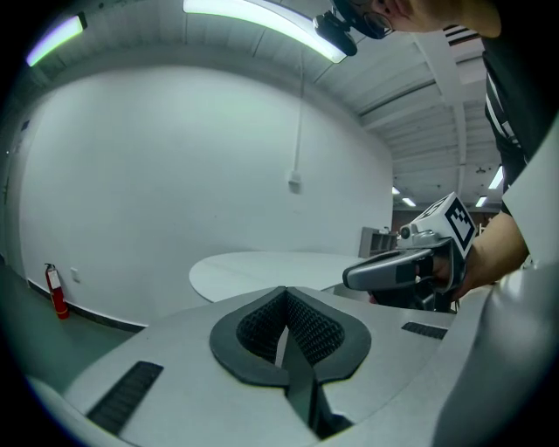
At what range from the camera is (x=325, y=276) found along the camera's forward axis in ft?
1.88

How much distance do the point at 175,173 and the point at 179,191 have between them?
11.6 cm

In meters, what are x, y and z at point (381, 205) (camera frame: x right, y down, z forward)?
(1.389, -0.256, 1.605)

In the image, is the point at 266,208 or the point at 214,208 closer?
the point at 214,208

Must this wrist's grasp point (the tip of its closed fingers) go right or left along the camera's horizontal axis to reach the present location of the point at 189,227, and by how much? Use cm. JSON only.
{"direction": "left", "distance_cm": 56.0}

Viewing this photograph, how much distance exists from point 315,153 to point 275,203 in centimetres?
59.5

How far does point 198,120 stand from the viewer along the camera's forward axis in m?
0.65

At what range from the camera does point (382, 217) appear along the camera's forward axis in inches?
64.25

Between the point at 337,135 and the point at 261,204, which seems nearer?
the point at 261,204

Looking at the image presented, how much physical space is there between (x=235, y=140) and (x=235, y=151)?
3.34 inches

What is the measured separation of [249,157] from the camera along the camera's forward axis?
2.685 ft

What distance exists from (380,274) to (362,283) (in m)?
0.02

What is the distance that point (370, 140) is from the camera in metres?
1.46

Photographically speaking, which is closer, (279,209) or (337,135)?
(279,209)

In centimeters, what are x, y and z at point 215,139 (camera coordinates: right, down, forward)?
(-43.4, -54.5, 71.2)

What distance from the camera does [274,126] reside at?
874 millimetres

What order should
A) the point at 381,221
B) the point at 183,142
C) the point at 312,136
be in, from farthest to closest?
the point at 381,221, the point at 312,136, the point at 183,142

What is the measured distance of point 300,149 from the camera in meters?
0.98

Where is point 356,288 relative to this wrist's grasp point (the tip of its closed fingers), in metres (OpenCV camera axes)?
(0.079, 0.023, 0.025)

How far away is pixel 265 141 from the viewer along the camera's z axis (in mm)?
857

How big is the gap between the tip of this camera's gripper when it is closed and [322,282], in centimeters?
46.5

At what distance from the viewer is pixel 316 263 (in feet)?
2.52

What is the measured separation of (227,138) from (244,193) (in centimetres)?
39.4

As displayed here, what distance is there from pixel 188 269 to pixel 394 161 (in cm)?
362.8

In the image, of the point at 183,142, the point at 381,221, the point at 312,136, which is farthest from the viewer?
the point at 381,221

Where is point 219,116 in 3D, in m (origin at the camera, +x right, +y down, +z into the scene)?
(-0.429, -0.731, 0.702)

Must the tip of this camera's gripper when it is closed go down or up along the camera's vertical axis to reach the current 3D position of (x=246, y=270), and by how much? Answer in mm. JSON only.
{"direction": "down", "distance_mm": 153}
